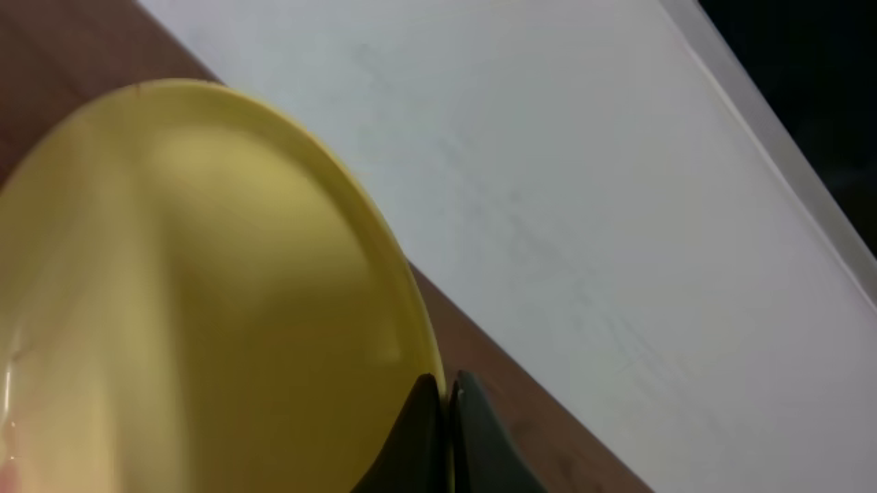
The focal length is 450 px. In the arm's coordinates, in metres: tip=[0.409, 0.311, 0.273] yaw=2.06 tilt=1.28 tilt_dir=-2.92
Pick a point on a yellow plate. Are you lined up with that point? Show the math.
Yellow plate: pixel (192, 301)
Going straight down, the gripper lands at: (365, 439)
Gap right in the image ≈ -0.045 m
Gap up in the image ≈ 0.034 m
Image right, in the arm's axes = (cos(yaw), sin(yaw)) = (cos(2.06), sin(2.06)) = (-0.470, 0.883)
Image up, in the arm's axes = (-sin(yaw), cos(yaw)) = (-0.883, -0.470)
Move = gap right × image right + gap up × image up = -0.045 × (-0.470, 0.883) + 0.034 × (-0.883, -0.470) = (-0.009, -0.056) m
New position = tip + move = (0.409, 0.311) + (-0.009, -0.056) = (0.400, 0.255) m
Distance to move = √((-0.009)² + (-0.056)²) = 0.057 m
Lined up (within 0.02 m)? 0.057 ≥ 0.02, so no
